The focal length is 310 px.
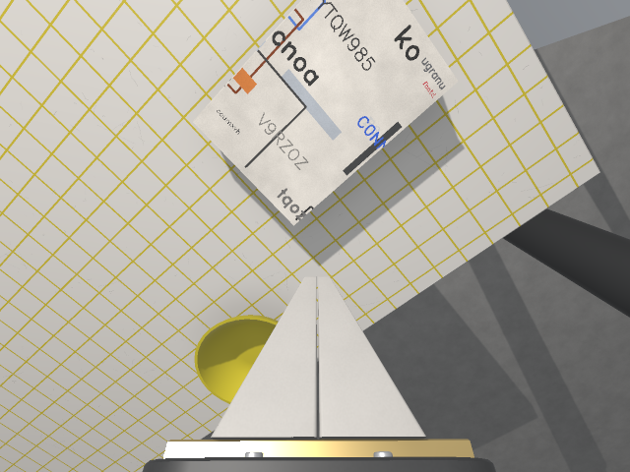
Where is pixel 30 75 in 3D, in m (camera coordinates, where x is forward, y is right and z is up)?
(0.265, -0.245, 0.139)

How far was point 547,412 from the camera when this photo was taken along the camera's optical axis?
1333 mm

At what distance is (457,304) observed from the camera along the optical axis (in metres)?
1.16

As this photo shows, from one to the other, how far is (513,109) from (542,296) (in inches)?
45.41

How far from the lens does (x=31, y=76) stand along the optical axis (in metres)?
0.27

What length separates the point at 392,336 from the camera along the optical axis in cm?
121.5

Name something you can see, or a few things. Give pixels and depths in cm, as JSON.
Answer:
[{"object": "bowl", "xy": [230, 353], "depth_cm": 35.6}, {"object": "book", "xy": [324, 97], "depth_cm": 23.7}]

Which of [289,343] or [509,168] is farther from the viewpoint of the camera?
[509,168]

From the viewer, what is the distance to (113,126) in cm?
27.8

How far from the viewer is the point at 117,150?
285 millimetres

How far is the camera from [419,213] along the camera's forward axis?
0.30 metres

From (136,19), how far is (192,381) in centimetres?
37.6

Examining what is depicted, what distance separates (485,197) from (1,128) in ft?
1.49

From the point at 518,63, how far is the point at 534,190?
0.370 ft

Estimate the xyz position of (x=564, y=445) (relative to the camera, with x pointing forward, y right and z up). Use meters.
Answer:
(1.399, 1.135, -0.956)

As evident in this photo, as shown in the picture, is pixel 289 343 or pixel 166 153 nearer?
pixel 289 343

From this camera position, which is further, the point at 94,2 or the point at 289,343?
the point at 94,2

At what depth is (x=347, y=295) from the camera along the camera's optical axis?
1.090ft
